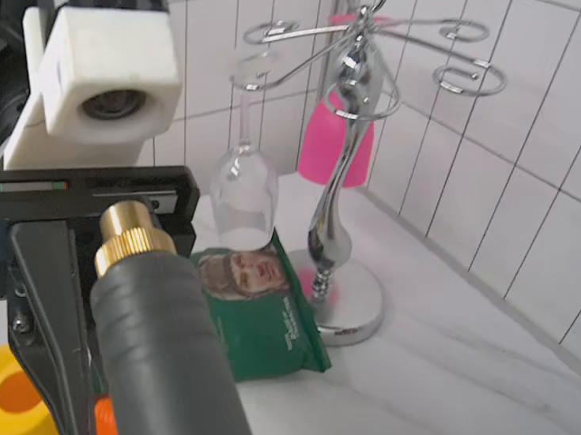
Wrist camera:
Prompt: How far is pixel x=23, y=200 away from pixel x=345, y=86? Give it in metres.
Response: 0.410

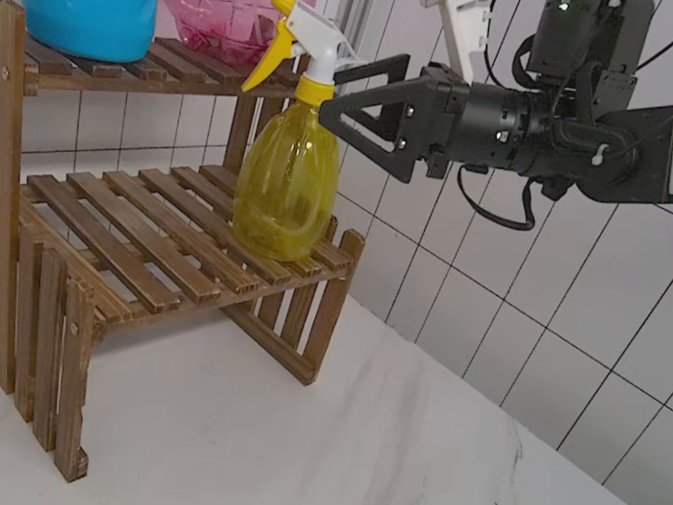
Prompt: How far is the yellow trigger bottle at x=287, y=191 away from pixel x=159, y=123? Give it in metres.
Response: 0.282

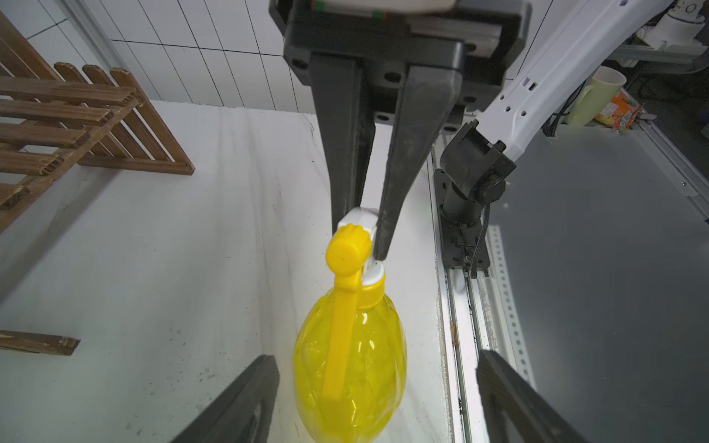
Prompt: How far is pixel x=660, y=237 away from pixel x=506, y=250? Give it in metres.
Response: 0.299

